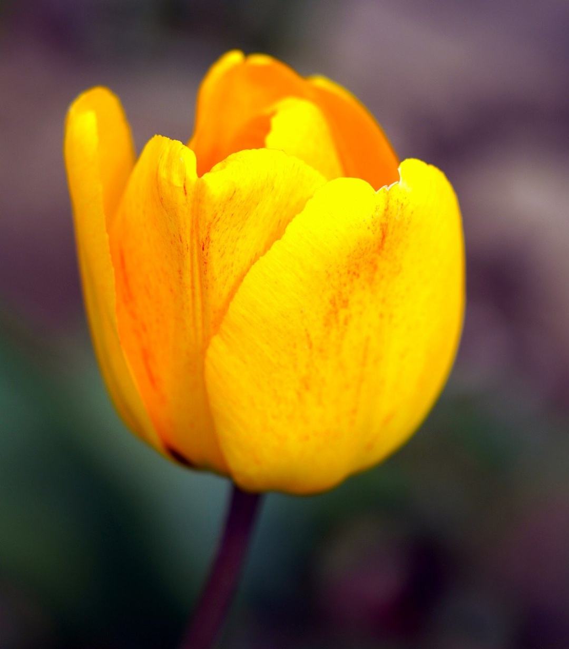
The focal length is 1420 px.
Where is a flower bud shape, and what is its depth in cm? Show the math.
Location: (265, 278)
Edge pixels: (106, 90), (379, 460)
Size in the image = sqrt((379 - 106)**2 + (460 - 90)**2) = 460 px
Actual size ~ 5.9 cm
Distance = focal length * actual size / size in the image = 1420 * 5.9 / 460 = 18.2 cm
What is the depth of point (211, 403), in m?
0.18
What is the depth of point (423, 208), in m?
0.18
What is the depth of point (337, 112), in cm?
20.3
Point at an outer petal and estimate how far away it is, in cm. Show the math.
Location: (92, 215)
Edge pixels: (90, 90), (137, 433)
Size in the image = sqrt((137 - 90)**2 + (433 - 90)**2) = 346 px
Actual size ~ 4.6 cm
Distance = focal length * actual size / size in the image = 1420 * 4.6 / 346 = 18.9 cm
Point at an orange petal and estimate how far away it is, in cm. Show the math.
Location: (165, 299)
Edge pixels: (150, 140), (188, 460)
Size in the image = sqrt((188 - 150)**2 + (460 - 140)**2) = 322 px
Actual size ~ 4.2 cm
Distance = focal length * actual size / size in the image = 1420 * 4.2 / 322 = 18.5 cm
